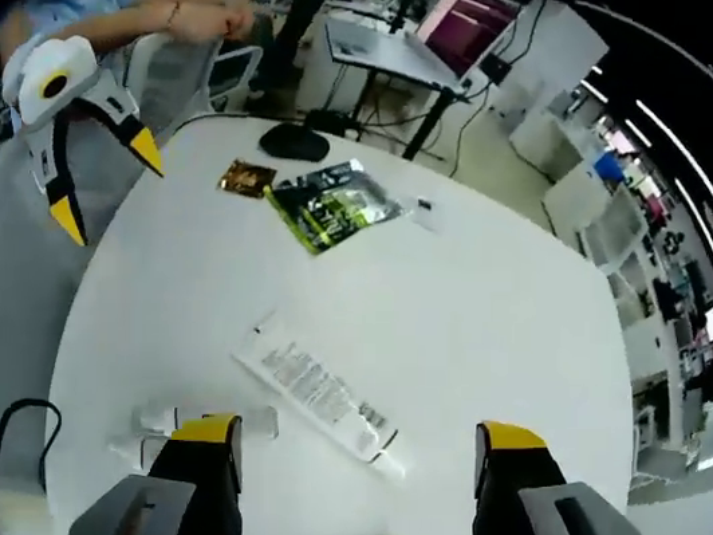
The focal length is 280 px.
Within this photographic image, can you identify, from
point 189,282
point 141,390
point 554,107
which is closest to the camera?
point 141,390

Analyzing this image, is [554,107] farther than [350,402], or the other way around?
[554,107]

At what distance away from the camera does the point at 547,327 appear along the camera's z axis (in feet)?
1.310

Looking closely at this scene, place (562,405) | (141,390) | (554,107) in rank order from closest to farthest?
1. (141,390)
2. (562,405)
3. (554,107)

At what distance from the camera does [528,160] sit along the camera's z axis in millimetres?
2727

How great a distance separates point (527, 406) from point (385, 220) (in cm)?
32.4

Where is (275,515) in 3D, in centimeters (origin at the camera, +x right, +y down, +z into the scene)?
(-6.7, 20.5, 16.2)

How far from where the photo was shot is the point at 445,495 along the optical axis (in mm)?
216

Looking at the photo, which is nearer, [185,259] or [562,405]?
[185,259]

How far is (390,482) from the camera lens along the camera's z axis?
209 mm

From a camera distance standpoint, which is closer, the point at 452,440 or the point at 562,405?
the point at 452,440

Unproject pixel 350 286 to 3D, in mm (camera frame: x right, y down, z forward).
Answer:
(-6, 20, 299)

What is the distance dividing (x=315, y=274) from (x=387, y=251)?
98mm

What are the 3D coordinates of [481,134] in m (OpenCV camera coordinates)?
(1.349, -1.463, 2.633)

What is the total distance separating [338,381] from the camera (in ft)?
0.729

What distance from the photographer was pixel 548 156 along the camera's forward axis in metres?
2.567

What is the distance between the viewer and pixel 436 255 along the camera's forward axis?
0.371 meters

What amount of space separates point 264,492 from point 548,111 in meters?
3.682

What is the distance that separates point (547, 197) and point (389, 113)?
169.9 cm

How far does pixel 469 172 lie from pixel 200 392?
7.391ft

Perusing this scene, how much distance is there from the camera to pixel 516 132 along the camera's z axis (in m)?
2.707

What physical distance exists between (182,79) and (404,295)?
2.231ft

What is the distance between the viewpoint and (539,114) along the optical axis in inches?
92.39
